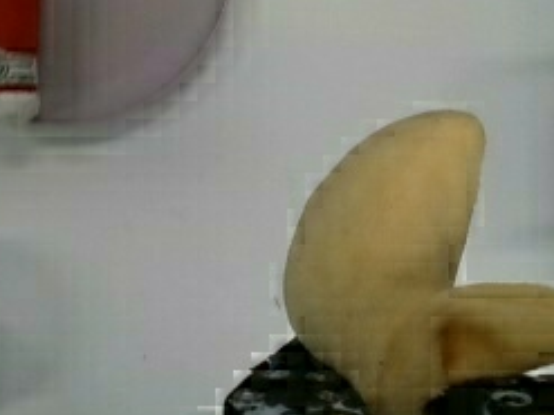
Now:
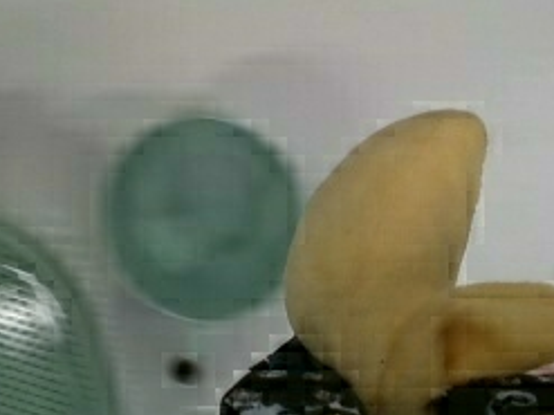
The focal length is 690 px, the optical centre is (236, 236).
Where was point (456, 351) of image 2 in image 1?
on the gripper
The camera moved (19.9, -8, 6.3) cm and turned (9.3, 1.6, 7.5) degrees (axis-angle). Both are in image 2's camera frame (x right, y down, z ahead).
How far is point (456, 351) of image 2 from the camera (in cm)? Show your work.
In image 1: it moves with the camera, so can't triangulate
Depth by eye ≈ 15.5 cm
